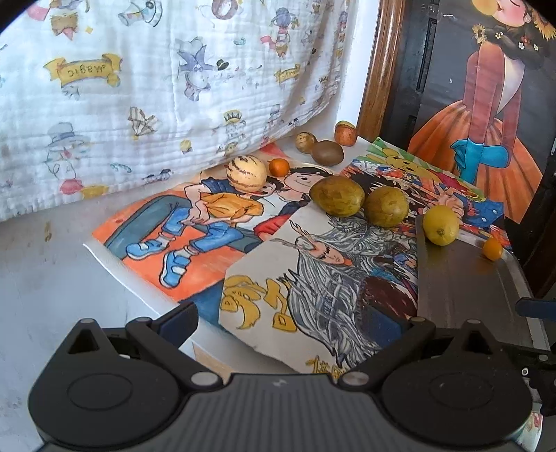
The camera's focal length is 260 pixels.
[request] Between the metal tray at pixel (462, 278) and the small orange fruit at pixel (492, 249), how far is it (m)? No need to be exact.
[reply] Close to 0.10 meters.
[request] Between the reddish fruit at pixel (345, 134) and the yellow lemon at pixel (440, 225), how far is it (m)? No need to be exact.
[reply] Close to 0.43 meters.
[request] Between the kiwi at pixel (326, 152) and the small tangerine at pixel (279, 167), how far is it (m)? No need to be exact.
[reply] Close to 0.13 meters.
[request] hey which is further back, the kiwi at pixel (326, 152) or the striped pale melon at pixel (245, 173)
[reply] The kiwi.
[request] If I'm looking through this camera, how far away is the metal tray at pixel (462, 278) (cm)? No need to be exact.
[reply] Depth: 26 centimeters.
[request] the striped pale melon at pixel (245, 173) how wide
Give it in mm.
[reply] Something like 53 millimeters.
